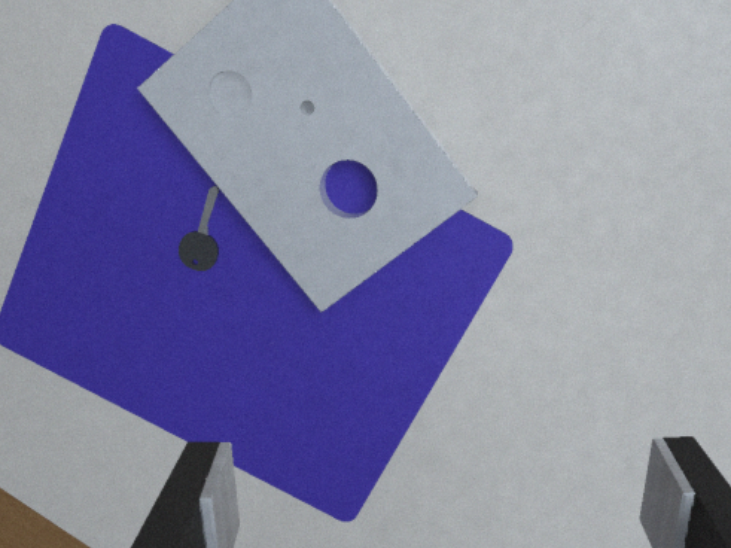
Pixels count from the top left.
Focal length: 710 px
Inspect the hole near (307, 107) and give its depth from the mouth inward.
About 0.01 m.
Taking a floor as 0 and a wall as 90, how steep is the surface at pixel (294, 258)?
About 0°.
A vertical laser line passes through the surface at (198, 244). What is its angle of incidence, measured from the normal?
About 0°.
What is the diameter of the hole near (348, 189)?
About 0.04 m.
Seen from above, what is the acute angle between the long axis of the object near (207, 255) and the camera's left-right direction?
About 72°.
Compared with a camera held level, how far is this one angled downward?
About 72°.
